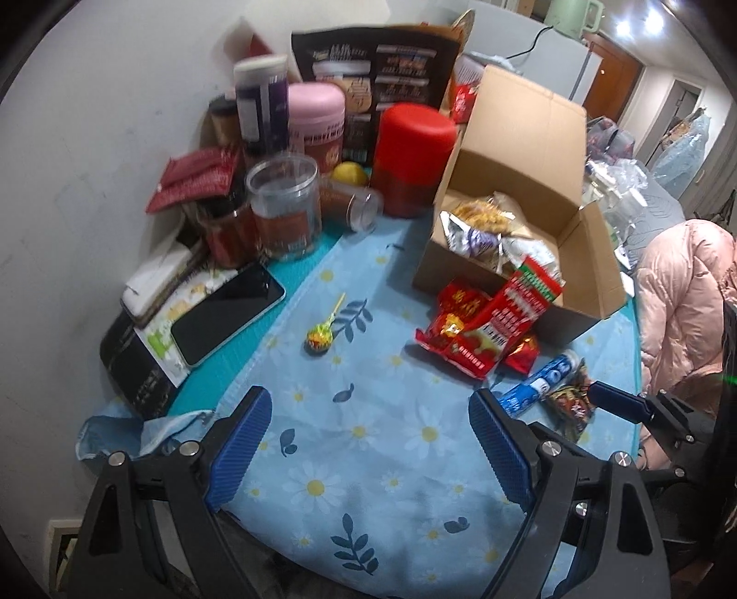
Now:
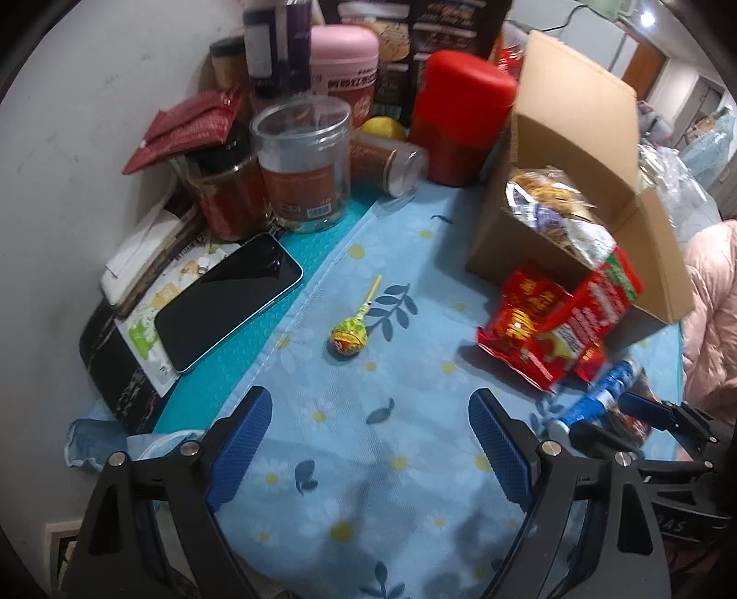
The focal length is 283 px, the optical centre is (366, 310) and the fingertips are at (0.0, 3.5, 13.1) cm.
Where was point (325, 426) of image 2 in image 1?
[303, 404]
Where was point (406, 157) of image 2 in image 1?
[363, 200]
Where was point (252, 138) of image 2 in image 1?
[246, 191]
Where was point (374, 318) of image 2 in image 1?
[338, 325]
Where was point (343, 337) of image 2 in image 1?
[314, 337]
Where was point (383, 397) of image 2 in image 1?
[346, 382]
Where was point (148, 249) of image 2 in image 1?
[164, 273]
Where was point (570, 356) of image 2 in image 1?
[496, 349]
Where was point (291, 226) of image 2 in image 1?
[277, 256]
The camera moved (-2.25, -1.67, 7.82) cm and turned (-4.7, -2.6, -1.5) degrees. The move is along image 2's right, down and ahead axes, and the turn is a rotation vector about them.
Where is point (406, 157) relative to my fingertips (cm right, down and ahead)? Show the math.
Match in image 1: (363, 200)
Lens distortion: too large to triangulate
Depth ≈ 23.6 cm
Right of the camera ≈ 3.8 cm
Down from the camera ≈ -14.4 cm
From the fingertips = (right, down, depth) − fingertips = (3.8, -14.4, 23.6) − (0.0, 3.5, 13.1) = (3.8, -17.9, 10.5) cm
Between the fingers? no
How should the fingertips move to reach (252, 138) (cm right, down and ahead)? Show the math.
Match in image 1: (246, 191)
Lens distortion: too large to triangulate
Depth ≈ 17.9 cm
Right of the camera ≈ -9.0 cm
Down from the camera ≈ -13.5 cm
From the fingertips = (right, down, depth) − fingertips = (-9.0, -13.5, 17.9) − (0.0, 3.5, 13.1) = (-9.0, -17.0, 4.8) cm
Between the fingers? no
